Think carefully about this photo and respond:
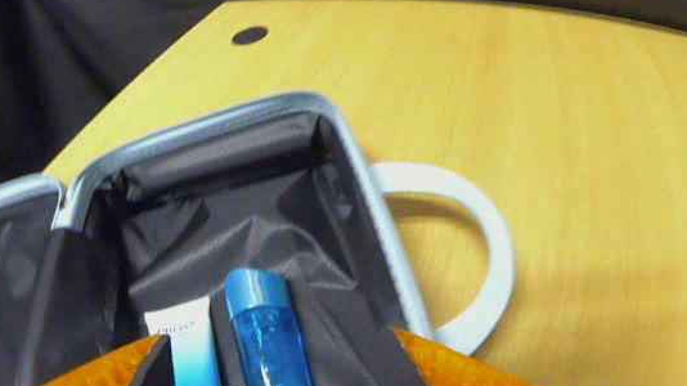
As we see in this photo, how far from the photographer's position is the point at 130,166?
0.312 m

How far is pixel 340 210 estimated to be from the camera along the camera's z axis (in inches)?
11.25

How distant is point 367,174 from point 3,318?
0.969 ft

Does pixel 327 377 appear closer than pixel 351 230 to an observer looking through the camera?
Yes

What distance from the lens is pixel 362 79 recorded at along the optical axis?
455mm

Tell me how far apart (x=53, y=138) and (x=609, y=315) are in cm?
117.4

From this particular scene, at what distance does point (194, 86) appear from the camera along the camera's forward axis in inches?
20.01

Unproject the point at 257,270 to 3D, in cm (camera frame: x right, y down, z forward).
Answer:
(-5.3, 5.7, 25.8)

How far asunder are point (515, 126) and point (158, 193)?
0.333 m

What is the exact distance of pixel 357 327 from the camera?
0.783 feet

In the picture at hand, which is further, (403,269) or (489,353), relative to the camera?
(489,353)

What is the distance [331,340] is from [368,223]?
0.085 meters

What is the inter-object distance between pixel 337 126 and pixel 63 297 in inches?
8.97

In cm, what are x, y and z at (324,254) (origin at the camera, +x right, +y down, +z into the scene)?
(-1.2, 4.7, 27.7)

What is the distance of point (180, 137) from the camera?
1.015ft

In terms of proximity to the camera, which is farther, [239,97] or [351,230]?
[239,97]

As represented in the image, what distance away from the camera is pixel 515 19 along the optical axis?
1.628 feet

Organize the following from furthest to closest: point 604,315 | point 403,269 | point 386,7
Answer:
point 386,7, point 604,315, point 403,269

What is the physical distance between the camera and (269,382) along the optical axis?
211mm

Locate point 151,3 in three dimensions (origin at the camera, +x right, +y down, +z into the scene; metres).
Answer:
(-0.373, -0.435, 0.687)

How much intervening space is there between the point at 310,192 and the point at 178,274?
0.124 m

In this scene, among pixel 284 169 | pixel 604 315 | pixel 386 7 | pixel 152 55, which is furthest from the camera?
pixel 152 55

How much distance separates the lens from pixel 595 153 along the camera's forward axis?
1.092ft
